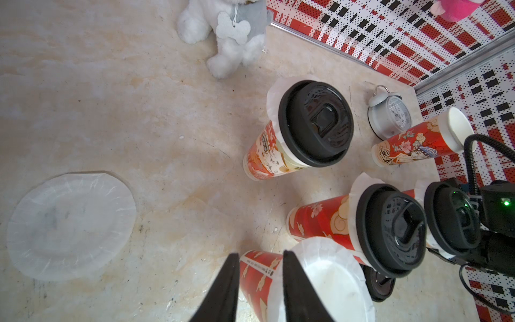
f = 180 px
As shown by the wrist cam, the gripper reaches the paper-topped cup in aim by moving down.
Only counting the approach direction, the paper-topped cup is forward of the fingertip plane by 0.058 metres.
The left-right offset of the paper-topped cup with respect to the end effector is 0.004 metres left.
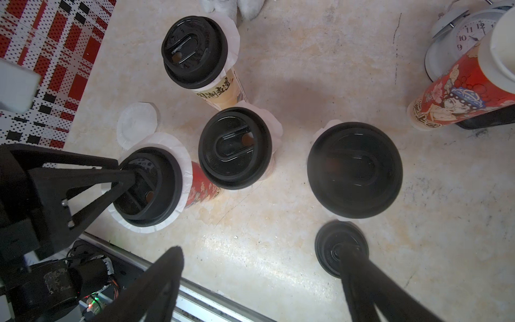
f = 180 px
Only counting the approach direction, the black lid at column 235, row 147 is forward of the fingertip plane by 0.120 metres.
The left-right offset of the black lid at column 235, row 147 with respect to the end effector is 0.028 metres left.
